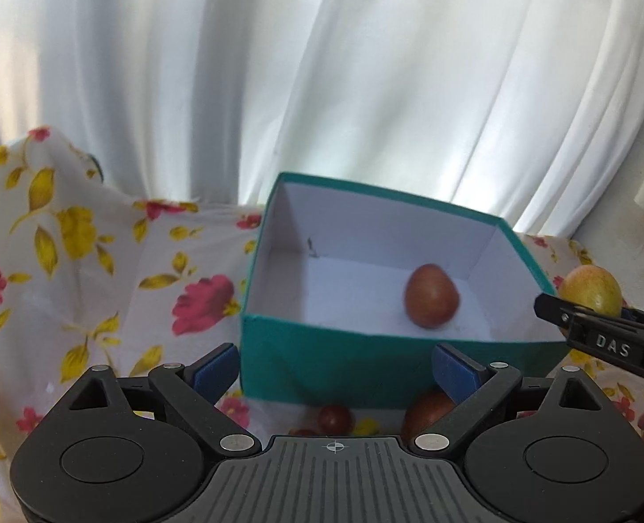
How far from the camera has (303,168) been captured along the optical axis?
45.9 cm

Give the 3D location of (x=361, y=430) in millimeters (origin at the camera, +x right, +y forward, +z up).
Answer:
(33, 254, -144)

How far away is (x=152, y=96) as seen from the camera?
0.38 metres

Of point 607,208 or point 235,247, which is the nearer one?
point 235,247

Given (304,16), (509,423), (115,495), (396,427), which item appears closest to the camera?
(115,495)

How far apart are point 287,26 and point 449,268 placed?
1.247 ft

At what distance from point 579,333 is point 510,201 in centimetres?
48.8

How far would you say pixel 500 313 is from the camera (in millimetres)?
360

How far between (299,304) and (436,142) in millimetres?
324

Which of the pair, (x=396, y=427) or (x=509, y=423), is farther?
(x=396, y=427)

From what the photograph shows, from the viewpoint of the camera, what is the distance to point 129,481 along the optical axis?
4.3 cm

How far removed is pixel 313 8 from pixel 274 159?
0.21 m

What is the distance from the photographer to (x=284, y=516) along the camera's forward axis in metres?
0.04

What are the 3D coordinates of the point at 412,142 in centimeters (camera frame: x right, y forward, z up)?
(13.5, 46.0, 18.0)

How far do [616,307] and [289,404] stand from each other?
269 mm

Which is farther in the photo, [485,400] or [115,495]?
[485,400]

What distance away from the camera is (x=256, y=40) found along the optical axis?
1.057 feet

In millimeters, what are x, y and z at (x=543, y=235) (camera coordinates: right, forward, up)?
(511, 639, 62)

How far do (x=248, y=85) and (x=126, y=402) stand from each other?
389 mm

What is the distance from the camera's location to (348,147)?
452mm

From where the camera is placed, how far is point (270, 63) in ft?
1.14

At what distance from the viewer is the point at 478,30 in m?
0.34

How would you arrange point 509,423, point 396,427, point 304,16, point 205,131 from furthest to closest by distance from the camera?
point 205,131 > point 304,16 > point 396,427 > point 509,423
